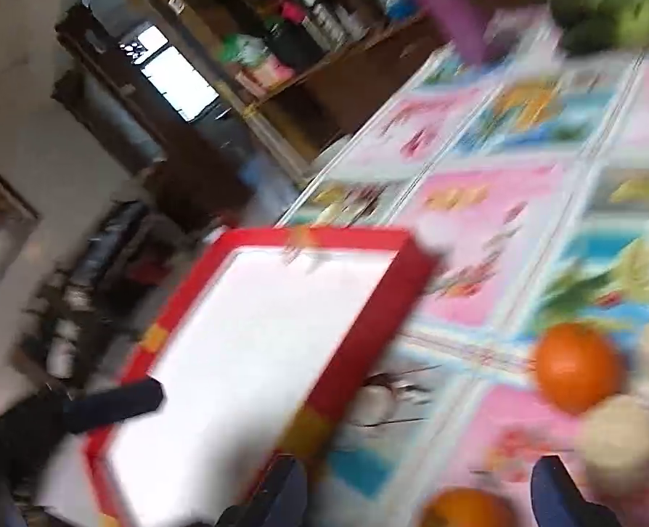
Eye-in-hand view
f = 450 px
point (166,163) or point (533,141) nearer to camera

Point (533,141)

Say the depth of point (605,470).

Approx. 9 cm

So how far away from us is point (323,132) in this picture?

Approx. 218 cm

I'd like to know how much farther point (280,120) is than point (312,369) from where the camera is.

Approx. 185 cm

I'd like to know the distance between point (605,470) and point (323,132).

Approx. 221 cm

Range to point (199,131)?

Approx. 356 cm

